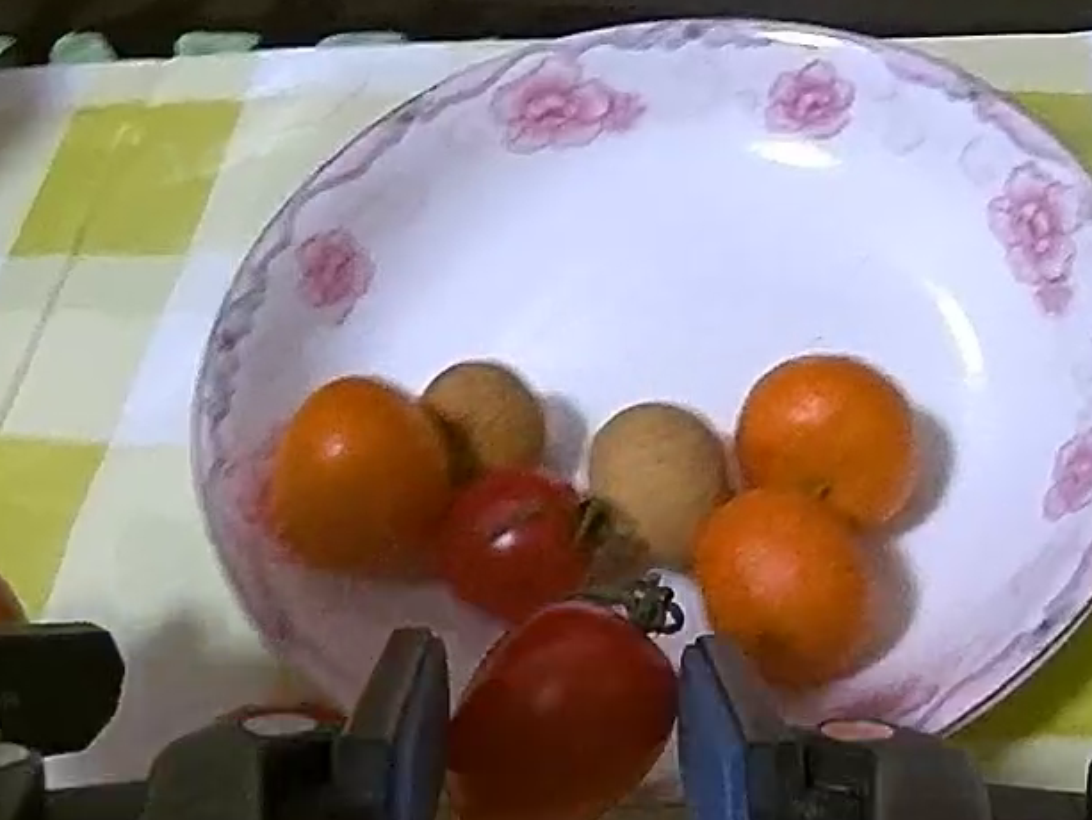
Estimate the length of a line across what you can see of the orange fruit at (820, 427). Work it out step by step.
Physical size ≈ 3.2 cm
Edges: (747, 401), (916, 463)
Size in the image = √((916 − 747)² + (463 − 401)²) = 180 px
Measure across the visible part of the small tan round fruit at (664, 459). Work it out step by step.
Physical size ≈ 2.4 cm
Edges: (625, 531), (690, 412)
Size in the image = √((690 − 625)² + (531 − 412)²) = 136 px
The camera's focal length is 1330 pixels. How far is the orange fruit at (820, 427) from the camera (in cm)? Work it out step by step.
Depth = focal length × physical size ÷ size in the image = 1330 × 3.2 ÷ 180 = 23.6 cm
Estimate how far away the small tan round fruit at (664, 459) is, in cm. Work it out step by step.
Depth = focal length × physical size ÷ size in the image = 1330 × 2.4 ÷ 136 = 23.5 cm
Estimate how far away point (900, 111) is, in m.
0.282
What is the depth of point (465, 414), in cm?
24.6
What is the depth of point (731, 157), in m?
0.300
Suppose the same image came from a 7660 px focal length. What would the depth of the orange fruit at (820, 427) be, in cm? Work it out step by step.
Depth = focal length × physical size ÷ size in the image = 7660 × 3.2 ÷ 180 = 136.2 cm
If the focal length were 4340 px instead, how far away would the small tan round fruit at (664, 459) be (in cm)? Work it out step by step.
Depth = focal length × physical size ÷ size in the image = 4340 × 2.4 ÷ 136 = 76.6 cm
